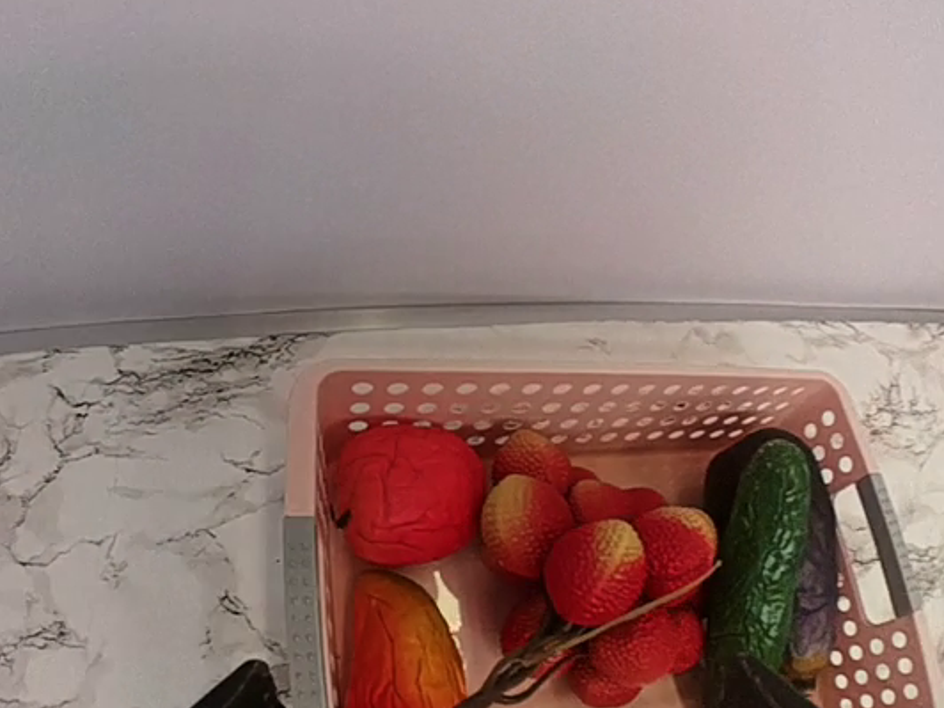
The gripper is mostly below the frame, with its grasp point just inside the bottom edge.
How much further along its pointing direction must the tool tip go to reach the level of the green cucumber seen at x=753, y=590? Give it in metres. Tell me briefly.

Roughly 0.116 meters.

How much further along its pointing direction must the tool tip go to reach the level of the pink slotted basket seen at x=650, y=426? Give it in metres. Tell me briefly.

Roughly 0.217 meters.

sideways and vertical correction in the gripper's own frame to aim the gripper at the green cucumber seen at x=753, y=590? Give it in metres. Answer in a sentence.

Move 0.113 meters right and 0.094 meters down.

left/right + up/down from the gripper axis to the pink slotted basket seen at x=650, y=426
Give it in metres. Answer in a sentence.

You'd move 0.083 meters right and 0.066 meters down.

